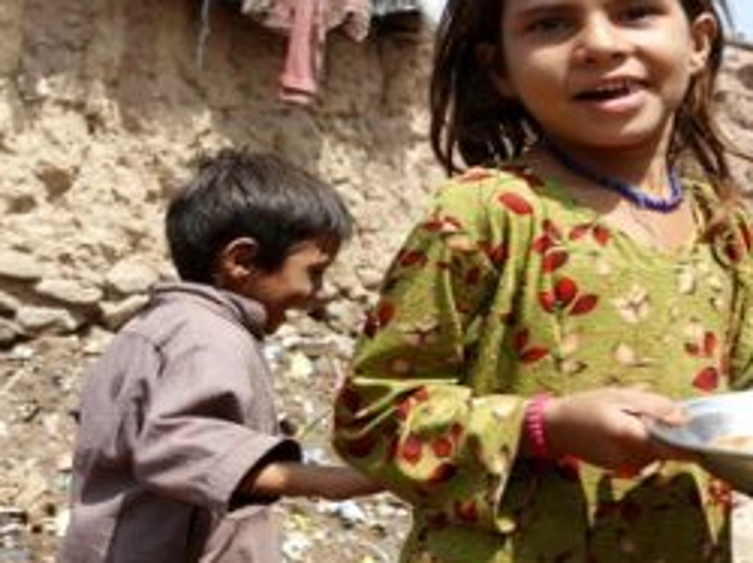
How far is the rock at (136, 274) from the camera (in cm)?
578.5
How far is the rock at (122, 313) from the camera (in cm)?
574.2
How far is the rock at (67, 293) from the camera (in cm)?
558.2
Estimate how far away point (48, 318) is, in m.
5.525
